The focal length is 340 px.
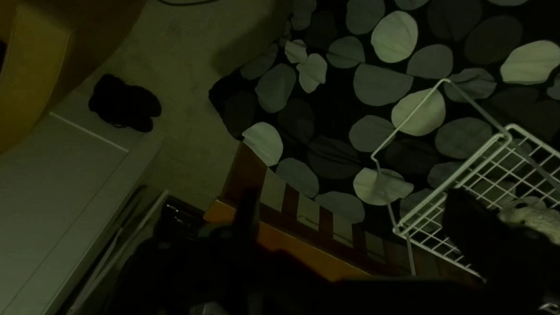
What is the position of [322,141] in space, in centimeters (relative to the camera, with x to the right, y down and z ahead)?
(9.0, -3.3, 72.0)

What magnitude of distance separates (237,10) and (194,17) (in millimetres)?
177

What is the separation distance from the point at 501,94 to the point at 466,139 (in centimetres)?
9.7

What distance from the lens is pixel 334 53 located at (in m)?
0.671

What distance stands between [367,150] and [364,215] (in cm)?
16.0

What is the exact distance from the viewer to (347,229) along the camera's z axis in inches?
32.46

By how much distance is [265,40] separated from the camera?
138.8cm

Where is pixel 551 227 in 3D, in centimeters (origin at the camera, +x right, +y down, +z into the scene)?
(38.5, 9.9, 48.3)

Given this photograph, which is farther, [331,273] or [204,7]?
[204,7]

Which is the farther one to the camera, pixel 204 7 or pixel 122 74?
pixel 122 74

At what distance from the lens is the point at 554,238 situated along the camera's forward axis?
1.589 ft

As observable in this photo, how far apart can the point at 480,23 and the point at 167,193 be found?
5.980ft

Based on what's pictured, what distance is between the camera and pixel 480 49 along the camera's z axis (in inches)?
21.79

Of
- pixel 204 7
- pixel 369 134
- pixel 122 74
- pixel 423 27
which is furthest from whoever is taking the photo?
pixel 122 74

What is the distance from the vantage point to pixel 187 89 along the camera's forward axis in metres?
1.571

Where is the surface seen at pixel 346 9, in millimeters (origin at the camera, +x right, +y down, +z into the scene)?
(125, -275, 643)

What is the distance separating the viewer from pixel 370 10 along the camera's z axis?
60.5 centimetres

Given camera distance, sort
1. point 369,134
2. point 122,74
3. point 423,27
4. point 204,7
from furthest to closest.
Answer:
point 122,74 → point 204,7 → point 369,134 → point 423,27

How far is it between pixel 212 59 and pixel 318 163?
0.920m

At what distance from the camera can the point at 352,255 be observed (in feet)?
2.470

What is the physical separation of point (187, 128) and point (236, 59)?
0.460m

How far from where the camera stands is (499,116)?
601 mm

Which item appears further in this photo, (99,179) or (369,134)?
(99,179)
